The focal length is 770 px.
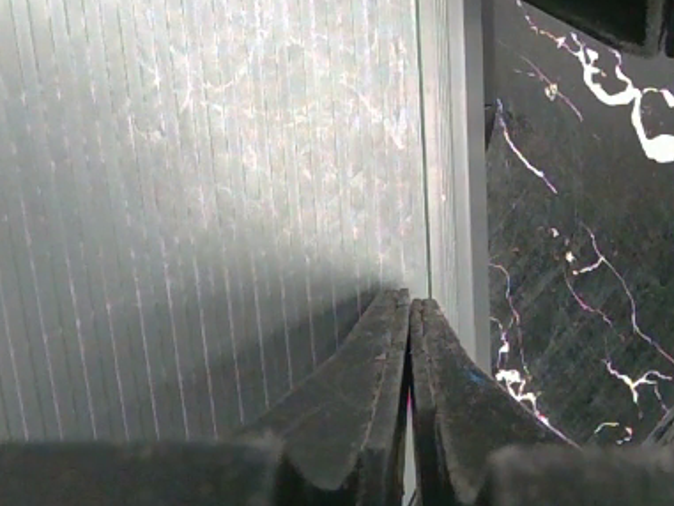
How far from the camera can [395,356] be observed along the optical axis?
108 mm

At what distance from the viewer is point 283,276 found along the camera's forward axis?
0.459 feet

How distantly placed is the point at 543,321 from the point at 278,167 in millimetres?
192

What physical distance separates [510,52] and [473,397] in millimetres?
201

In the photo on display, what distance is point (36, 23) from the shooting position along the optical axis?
115mm

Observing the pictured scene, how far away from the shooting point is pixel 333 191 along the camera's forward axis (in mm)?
140

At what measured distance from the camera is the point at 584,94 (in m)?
0.283

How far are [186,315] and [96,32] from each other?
0.157ft

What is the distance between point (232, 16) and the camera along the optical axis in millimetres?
126

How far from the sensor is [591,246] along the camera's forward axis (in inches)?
11.82

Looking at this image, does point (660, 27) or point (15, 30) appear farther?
point (660, 27)

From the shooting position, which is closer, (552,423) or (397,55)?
(397,55)

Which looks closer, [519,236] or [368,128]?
[368,128]

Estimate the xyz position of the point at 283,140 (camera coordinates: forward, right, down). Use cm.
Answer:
(13.4, -0.9, -2.0)

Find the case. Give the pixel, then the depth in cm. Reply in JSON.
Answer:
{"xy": [36, 53], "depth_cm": 11.6}

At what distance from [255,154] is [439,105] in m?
0.038

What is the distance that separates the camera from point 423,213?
15.0cm

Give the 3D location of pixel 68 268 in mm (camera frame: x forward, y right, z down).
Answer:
(124, -42, 2)
